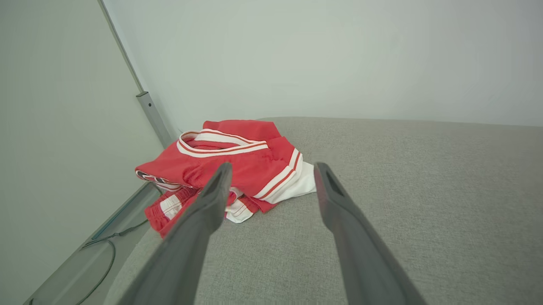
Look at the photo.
Is it the spot at [443, 287] or the spot at [48, 35] that's farther from the camera?
Answer:
The spot at [48, 35], by depth.
farther from camera: the spot at [255, 54] or the spot at [361, 123]?
Answer:
The spot at [255, 54] sits farther back.
Say the depth of the spot at [291, 86].
Answer:
It's roughly 24.0 in from the lens.
Say which is nearer to the lens: the spot at [66, 74] or the spot at [116, 161].
Answer:
The closer one is the spot at [66, 74].
Based on this photo, what's the distance between the spot at [291, 86] and the spot at [255, 54]?
Answer:
The distance is about 5.4 in.
